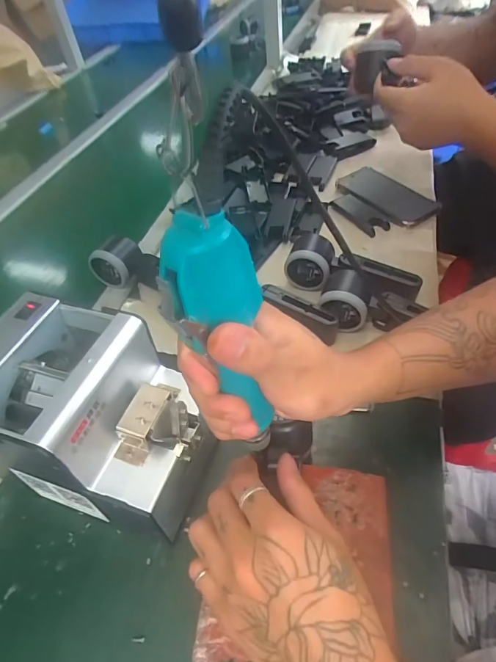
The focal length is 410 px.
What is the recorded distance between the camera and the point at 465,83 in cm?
46.9

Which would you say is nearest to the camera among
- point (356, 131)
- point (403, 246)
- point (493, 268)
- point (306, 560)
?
point (306, 560)

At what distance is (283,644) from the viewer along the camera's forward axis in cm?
22.6

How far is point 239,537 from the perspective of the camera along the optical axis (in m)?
0.25

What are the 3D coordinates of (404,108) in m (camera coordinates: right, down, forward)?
(0.192, -0.272, 0.499)

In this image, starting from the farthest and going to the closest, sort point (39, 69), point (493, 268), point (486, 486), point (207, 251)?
point (39, 69) > point (493, 268) > point (486, 486) > point (207, 251)

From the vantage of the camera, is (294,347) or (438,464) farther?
(438,464)

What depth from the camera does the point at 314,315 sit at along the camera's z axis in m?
0.46

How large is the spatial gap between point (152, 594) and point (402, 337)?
0.933ft

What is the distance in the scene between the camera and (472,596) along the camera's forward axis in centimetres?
45.7

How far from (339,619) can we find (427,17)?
202.6 centimetres

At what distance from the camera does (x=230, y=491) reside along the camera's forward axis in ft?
0.92

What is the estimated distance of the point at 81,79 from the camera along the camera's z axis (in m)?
1.41

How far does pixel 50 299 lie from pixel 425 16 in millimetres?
1886

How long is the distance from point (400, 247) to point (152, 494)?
1.580 ft

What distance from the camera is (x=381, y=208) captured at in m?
0.65

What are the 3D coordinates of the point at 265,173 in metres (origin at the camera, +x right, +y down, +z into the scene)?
(0.032, -0.289, 0.747)

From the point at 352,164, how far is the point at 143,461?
0.66 metres

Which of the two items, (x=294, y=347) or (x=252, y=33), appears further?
(x=252, y=33)

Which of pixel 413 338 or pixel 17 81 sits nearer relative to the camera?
pixel 413 338

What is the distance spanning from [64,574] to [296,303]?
345 mm

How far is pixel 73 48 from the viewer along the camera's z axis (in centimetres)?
135.2

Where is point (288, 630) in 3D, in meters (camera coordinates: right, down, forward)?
(0.022, 0.165, 0.224)
